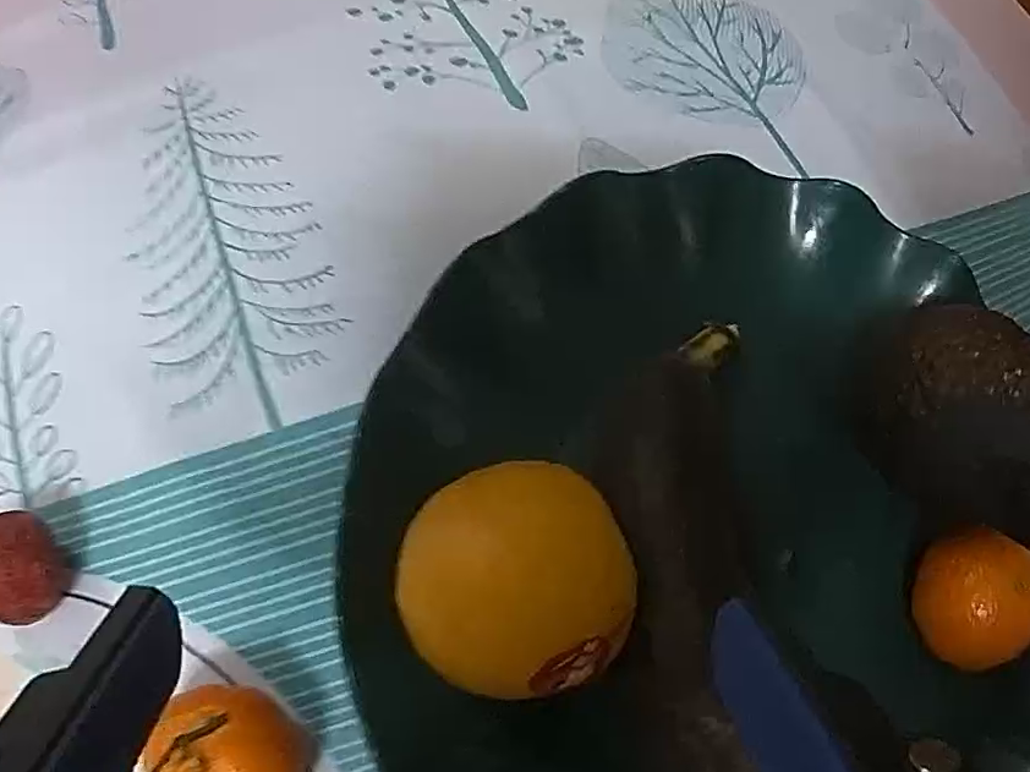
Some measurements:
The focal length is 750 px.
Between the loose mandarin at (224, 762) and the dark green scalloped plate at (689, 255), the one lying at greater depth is the dark green scalloped plate.
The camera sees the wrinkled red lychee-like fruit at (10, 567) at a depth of 16.5 cm.
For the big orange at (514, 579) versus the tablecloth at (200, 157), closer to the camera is the big orange.
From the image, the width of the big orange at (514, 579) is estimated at 5.0 cm.
